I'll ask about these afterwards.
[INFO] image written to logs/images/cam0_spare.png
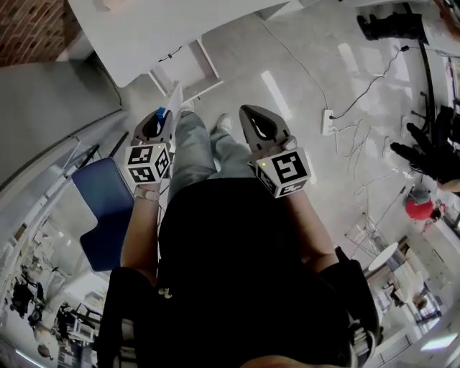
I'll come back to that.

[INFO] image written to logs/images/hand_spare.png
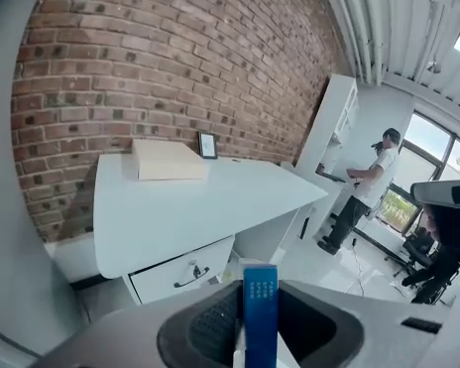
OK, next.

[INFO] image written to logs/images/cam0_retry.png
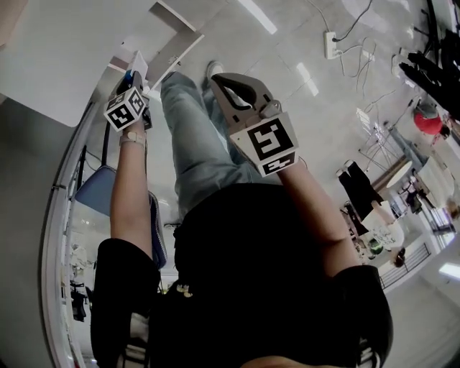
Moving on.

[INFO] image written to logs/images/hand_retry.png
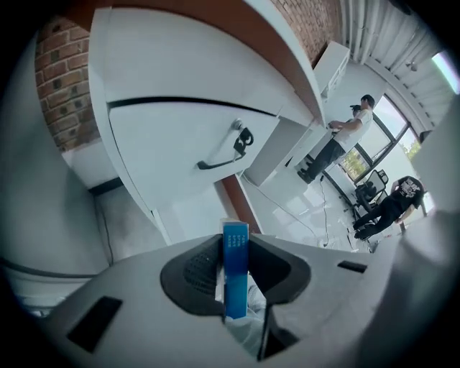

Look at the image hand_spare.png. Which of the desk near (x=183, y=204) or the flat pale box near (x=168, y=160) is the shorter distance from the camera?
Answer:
the desk
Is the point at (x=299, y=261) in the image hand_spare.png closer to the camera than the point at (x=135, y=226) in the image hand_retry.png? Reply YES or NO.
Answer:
NO
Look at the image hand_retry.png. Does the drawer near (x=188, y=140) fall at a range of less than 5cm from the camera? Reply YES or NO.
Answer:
NO
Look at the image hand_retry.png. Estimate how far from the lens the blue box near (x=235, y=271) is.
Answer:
9cm
